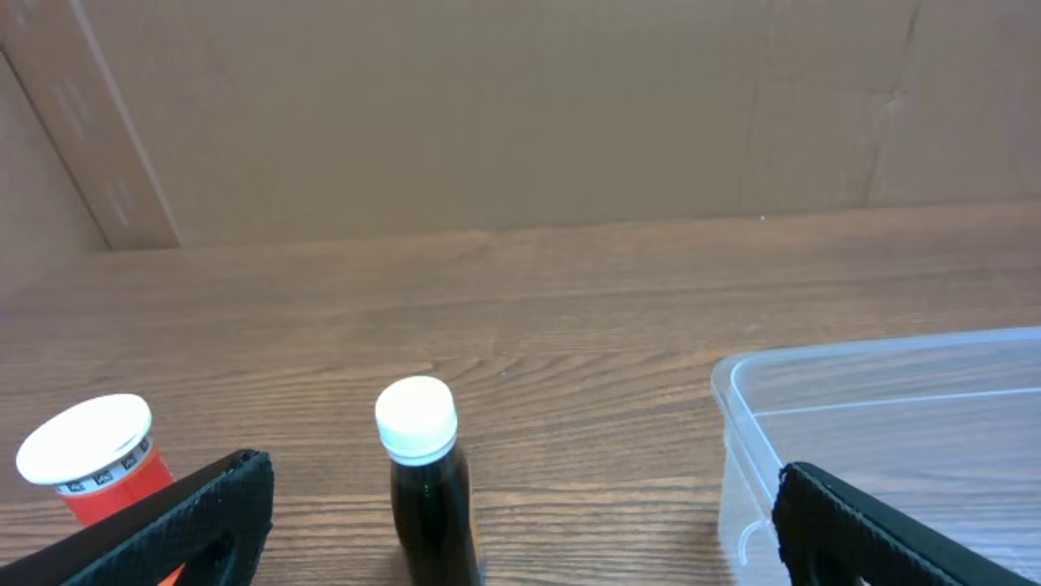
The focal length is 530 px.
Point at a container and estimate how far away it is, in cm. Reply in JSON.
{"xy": [872, 389], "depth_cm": 23.2}
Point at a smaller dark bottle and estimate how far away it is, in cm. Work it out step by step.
Pixel: (417, 422)
Edge pixels: (392, 490), (469, 476)
Apparent span = √((469 - 392)² + (490 - 476)²) = 78 px
True span ≈ 3.0 cm
Distance from the camera = focal length · true span / apparent span = 530 · 3.0 / 78 = 20.4 cm
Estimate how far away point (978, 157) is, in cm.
57.2
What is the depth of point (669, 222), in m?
0.602
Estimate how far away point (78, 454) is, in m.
0.155
